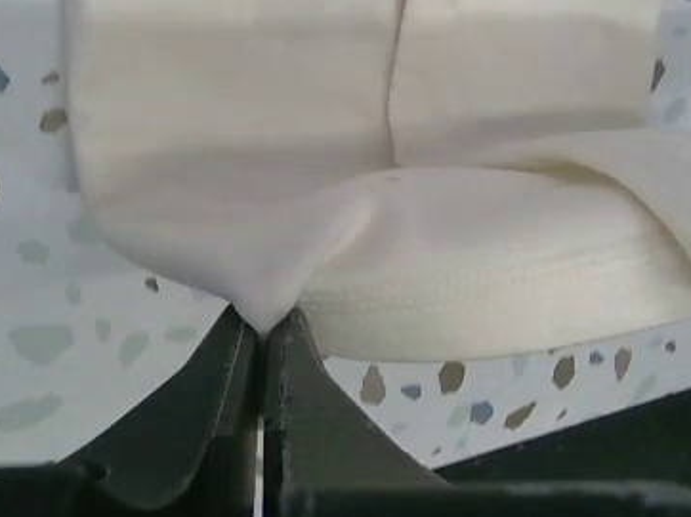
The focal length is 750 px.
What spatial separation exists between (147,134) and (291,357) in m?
0.133

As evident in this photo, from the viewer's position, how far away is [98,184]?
0.221 meters

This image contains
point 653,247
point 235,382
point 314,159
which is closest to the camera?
point 235,382

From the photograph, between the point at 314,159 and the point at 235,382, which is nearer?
the point at 235,382

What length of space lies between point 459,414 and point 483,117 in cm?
14.3

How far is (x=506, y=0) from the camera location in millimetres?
269

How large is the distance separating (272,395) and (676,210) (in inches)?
5.47

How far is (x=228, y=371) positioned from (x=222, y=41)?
0.479ft

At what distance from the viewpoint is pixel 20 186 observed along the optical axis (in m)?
0.213

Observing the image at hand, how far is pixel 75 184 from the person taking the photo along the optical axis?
0.725ft

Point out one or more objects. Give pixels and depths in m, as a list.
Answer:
- cream shirt [390, 21]: 0.250 m

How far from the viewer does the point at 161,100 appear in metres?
0.222

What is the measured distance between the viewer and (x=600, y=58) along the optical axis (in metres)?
0.300

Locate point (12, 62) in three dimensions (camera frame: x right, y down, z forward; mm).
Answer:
(-93, -55, 198)

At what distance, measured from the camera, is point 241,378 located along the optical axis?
10.5cm

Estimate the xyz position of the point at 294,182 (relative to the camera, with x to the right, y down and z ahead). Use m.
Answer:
(-0.017, -0.026, 0.250)

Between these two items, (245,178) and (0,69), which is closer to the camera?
(0,69)

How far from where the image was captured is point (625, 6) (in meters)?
0.298
